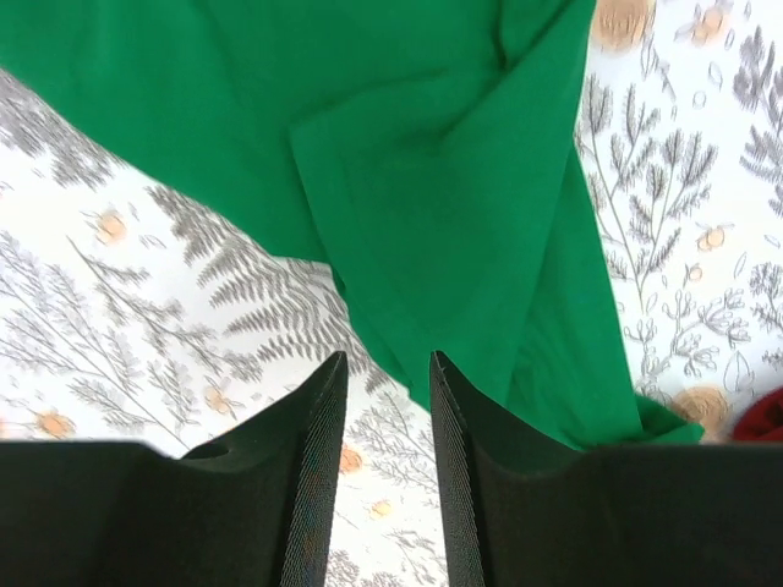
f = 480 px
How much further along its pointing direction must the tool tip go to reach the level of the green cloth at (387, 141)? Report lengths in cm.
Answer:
10.9 cm along the approach axis.
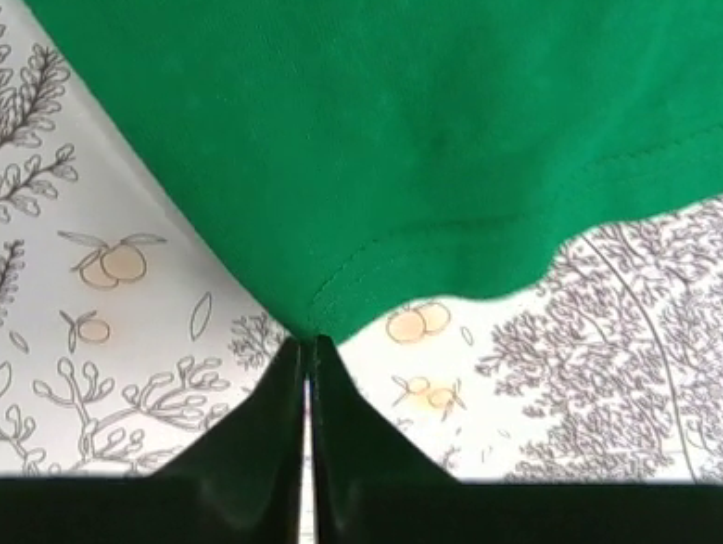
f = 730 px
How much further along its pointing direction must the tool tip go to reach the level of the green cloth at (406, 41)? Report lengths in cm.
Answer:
2.6 cm along the approach axis.
